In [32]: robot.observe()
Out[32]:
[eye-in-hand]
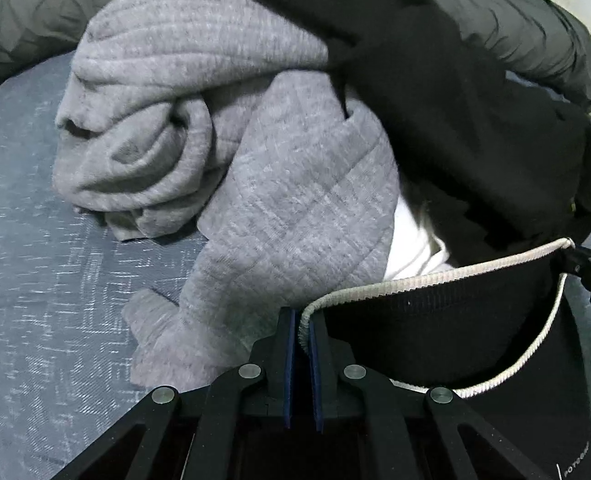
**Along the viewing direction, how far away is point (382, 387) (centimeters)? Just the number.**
6.6

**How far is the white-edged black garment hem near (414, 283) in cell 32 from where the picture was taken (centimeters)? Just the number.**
11.8

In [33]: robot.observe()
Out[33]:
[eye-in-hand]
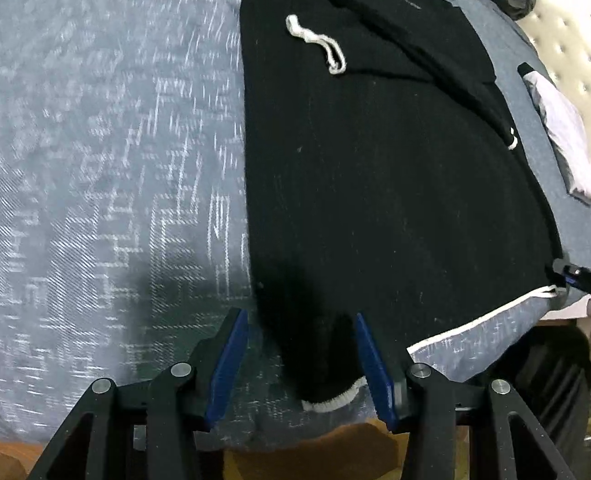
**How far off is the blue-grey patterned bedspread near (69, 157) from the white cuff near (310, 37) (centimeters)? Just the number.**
18.4

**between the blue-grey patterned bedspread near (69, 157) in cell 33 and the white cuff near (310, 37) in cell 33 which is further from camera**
white cuff

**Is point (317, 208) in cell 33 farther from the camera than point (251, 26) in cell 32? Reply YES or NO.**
YES

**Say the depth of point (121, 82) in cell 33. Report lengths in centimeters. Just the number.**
13.0

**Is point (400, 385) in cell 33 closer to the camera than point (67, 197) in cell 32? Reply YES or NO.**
YES

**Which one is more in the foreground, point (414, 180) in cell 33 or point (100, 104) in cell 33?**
point (100, 104) in cell 33

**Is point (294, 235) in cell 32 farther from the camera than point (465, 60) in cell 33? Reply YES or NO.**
NO

